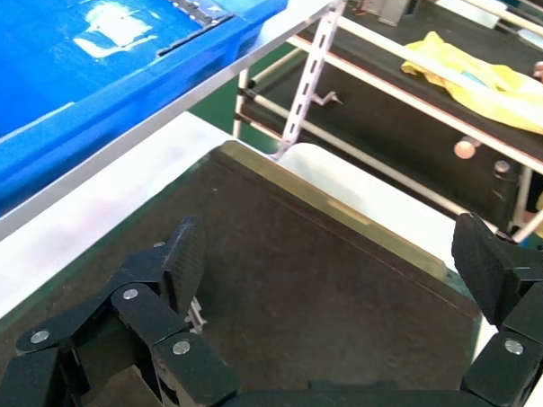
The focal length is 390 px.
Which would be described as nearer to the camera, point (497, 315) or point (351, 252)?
point (497, 315)

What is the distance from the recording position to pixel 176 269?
12.7cm

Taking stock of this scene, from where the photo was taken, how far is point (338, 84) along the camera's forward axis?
1609 mm

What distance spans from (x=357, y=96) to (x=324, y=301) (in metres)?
1.247

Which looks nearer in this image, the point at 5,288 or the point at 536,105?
the point at 5,288

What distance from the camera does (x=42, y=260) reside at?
0.509 meters

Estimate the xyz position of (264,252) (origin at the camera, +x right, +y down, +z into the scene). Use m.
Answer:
(-0.008, 0.070, 0.560)

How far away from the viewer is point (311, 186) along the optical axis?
64.9 cm

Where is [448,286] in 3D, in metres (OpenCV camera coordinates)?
(0.290, 0.136, 0.617)

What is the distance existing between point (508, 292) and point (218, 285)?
435 mm

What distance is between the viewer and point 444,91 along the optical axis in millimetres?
1201

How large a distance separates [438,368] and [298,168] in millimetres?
400

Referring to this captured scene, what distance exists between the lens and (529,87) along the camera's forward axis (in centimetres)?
116.7

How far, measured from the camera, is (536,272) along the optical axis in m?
0.108

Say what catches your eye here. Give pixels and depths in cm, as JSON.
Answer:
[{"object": "container", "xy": [320, 283], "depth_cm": 55.5}]

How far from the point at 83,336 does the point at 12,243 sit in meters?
0.494

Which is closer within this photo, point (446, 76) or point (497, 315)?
point (497, 315)

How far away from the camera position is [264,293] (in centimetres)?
52.6
